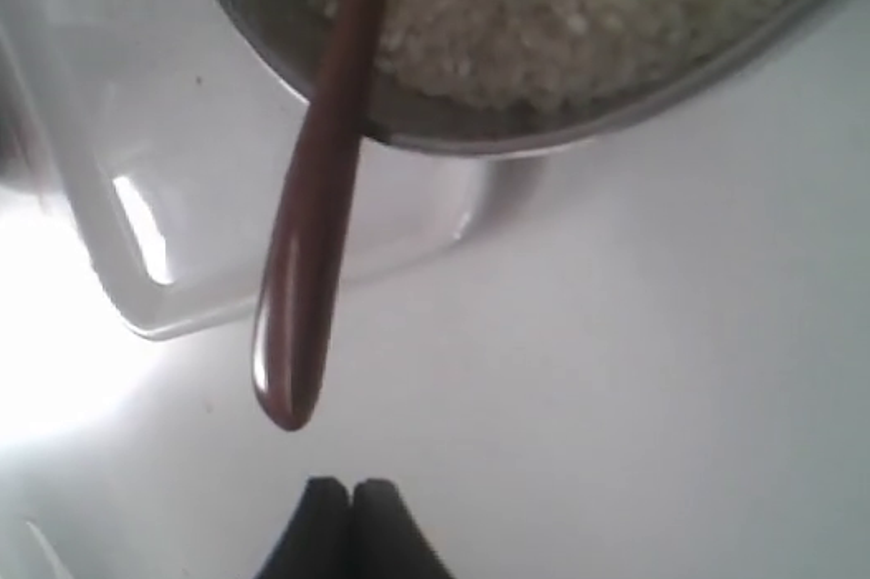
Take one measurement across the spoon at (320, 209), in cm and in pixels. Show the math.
Physical span ≈ 1.3 cm
Endpoints: (280, 203), (350, 215)
Span in pixels = √((350 − 280)² + (215 − 203)²) = 71 px
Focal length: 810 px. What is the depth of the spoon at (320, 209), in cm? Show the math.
Distance from the camera = focal length × physical span / span in pixels = 810 × 1.3 / 71 = 14.8 cm
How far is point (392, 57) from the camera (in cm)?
15.4
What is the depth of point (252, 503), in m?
0.306
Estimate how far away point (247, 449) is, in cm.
30.0
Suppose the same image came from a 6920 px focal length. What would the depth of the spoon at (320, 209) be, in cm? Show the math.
Distance from the camera = focal length × physical span / span in pixels = 6920 × 1.3 / 71 = 126.7 cm
